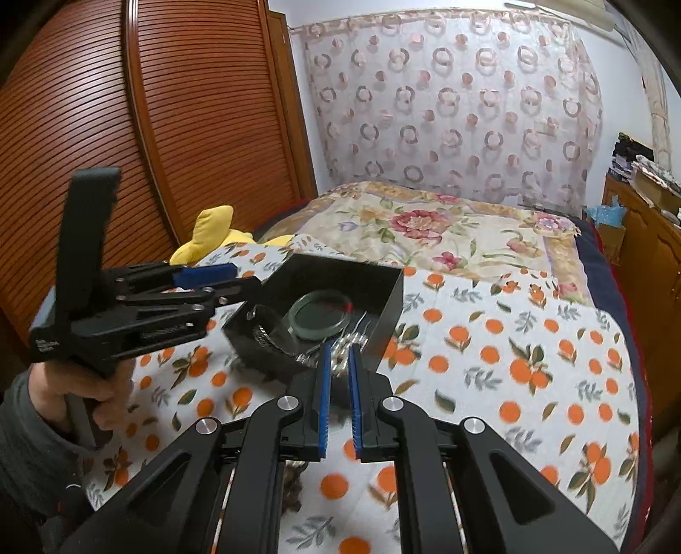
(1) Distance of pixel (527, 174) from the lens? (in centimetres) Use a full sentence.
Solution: Seen from the camera, pixel (527, 174) lies at a depth of 140.8 cm.
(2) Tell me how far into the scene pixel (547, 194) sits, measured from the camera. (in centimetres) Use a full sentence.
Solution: The distance from the camera to pixel (547, 194) is 138.9 cm.
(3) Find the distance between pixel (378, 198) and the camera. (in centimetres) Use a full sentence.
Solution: Measured from the camera, pixel (378, 198) is 126.5 cm away.
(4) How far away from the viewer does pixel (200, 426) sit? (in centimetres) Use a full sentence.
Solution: The camera is separated from pixel (200, 426) by 6.4 cm.
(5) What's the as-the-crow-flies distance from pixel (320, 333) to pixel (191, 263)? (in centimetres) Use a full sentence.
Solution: The distance from pixel (320, 333) to pixel (191, 263) is 50.8 cm.
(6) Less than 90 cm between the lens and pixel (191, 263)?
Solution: Yes.
